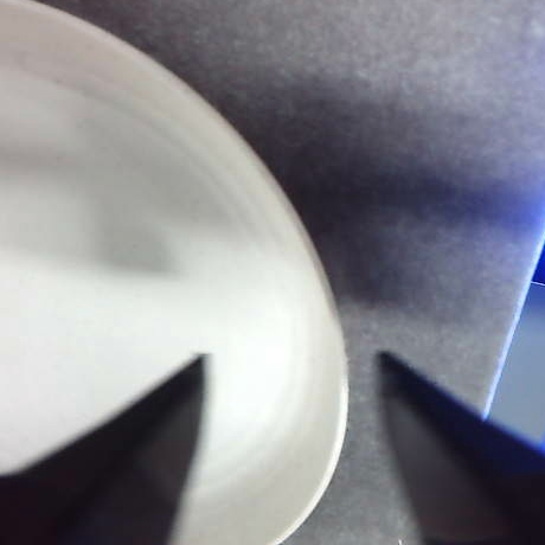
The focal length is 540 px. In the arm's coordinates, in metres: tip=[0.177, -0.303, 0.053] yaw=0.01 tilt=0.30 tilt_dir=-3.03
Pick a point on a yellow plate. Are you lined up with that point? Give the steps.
Yellow plate: pixel (49, 249)
Where the gripper would land: (325, 333)
Error right in the picture: about -0.092 m
Error up in the picture: about 0.013 m
Picture right, in the arm's axes = (cos(yaw), sin(yaw)) = (cos(0.01), sin(0.01)) = (1.000, 0.010)
Picture up, in the arm's axes = (-sin(yaw), cos(yaw)) = (-0.010, 1.000)
Move = error right * picture right + error up * picture up = -0.092 * (1.000, 0.010) + 0.013 * (-0.010, 1.000) = (-0.092, 0.012) m
Goal = tip + move = (0.177, -0.303) + (-0.092, 0.012) = (0.085, -0.291) m
Length of the move = sqrt((-0.092)^2 + 0.012^2) = 0.093 m
Lined up (within 0.02 m)? 0.093 >= 0.02, so no
